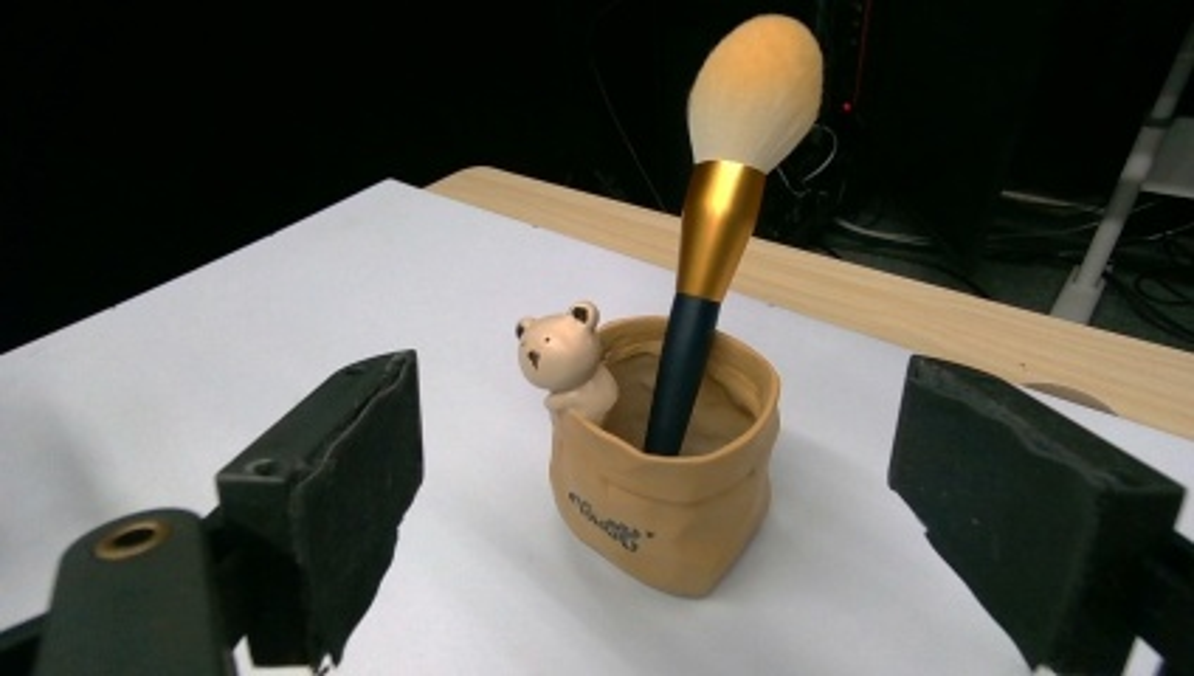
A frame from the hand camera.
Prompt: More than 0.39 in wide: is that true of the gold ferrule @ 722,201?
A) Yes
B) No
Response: A

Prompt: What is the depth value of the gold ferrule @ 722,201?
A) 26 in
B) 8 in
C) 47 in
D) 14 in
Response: B

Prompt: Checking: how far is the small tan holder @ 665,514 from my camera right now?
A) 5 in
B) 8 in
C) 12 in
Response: B

